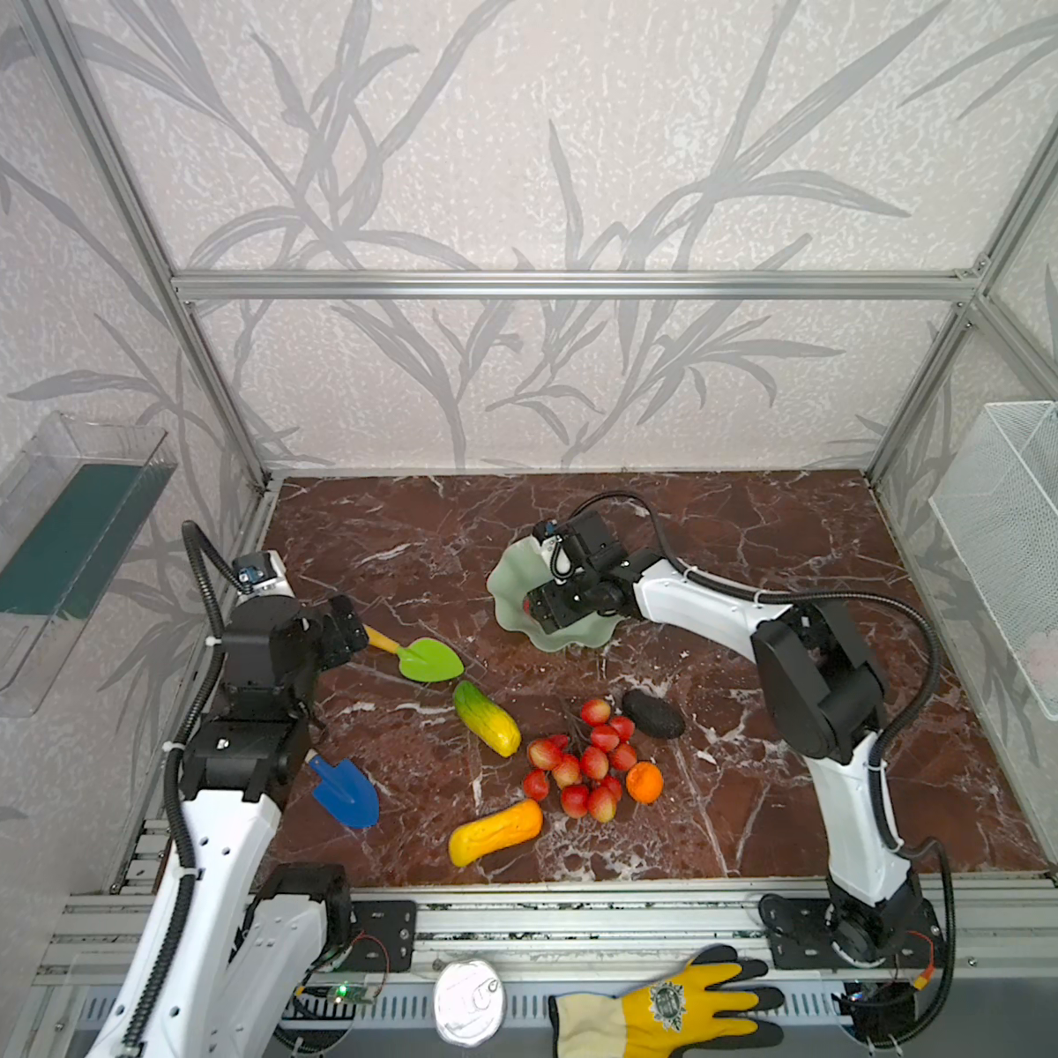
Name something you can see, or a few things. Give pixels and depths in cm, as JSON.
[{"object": "dark fake avocado", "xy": [655, 716], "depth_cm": 88.3}, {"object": "small orange fake tangerine", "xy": [644, 782], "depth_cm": 83.5}, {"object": "green yellow fake mango", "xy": [488, 722], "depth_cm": 88.2}, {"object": "yellow orange fake papaya", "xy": [488, 835], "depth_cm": 79.2}, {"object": "aluminium front rail frame", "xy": [973, 974], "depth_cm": 73.5}, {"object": "white round tape roll", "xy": [470, 998], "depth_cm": 67.1}]
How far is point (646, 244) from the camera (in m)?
0.942
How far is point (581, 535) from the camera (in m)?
0.794
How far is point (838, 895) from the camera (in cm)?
68.0
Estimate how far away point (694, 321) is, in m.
1.046
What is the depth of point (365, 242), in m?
0.937
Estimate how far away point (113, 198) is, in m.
0.844
